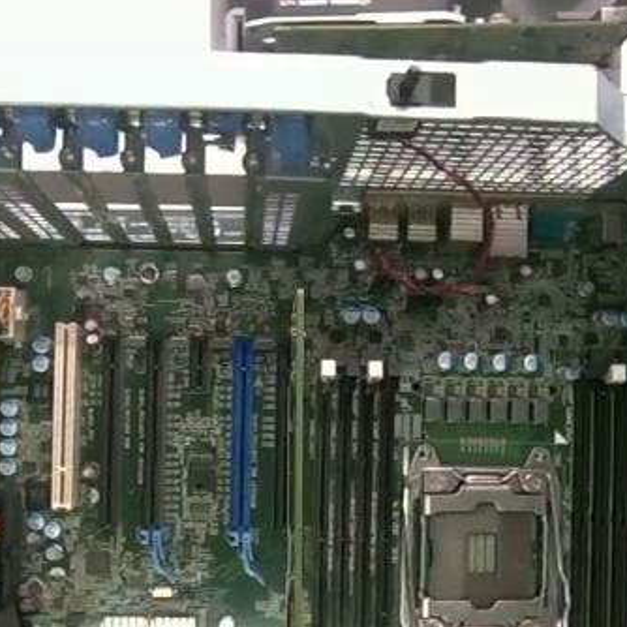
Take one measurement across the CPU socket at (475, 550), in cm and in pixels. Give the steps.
Physical size ≈ 7.7 cm
Edges: (401, 553), (559, 548)
Size in the image = √((559 − 401)² + (553 − 548)²) = 158 px
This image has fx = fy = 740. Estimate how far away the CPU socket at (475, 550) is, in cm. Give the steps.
Distance from the camera = focal length × physical size / size in the image = 740 × 7.7 / 158 = 36.1 cm
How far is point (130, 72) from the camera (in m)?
0.20
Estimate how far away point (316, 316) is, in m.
0.35
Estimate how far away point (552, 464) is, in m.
0.35
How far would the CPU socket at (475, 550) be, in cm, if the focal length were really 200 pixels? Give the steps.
Distance from the camera = focal length × physical size / size in the image = 200 × 7.7 / 158 = 9.7 cm
